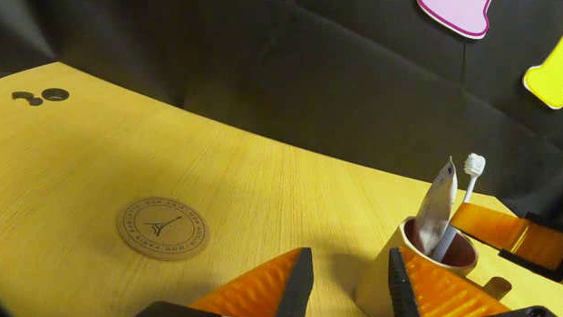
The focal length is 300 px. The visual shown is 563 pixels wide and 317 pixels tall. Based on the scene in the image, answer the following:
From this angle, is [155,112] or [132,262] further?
[155,112]

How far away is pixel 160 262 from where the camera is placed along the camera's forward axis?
229 mm

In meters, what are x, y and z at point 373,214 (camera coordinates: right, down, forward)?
(0.131, 0.096, 0.407)

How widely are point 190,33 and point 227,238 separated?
13.49 inches

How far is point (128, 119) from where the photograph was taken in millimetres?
417

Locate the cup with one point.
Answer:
(383, 284)

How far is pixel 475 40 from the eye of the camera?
361 millimetres

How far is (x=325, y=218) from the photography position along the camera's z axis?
1.203 feet

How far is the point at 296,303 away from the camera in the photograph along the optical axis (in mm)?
104

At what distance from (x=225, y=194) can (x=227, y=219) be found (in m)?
0.050

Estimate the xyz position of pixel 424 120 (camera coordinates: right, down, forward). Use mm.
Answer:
(258, -76, 474)

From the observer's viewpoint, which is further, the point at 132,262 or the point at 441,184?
the point at 132,262

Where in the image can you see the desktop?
[50,171]

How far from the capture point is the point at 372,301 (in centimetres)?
22.4

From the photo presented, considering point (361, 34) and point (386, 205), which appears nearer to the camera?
point (361, 34)

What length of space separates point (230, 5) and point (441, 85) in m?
0.377

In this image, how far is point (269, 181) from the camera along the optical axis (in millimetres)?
415

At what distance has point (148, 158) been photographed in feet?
1.171

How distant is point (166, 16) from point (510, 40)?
1.947 feet
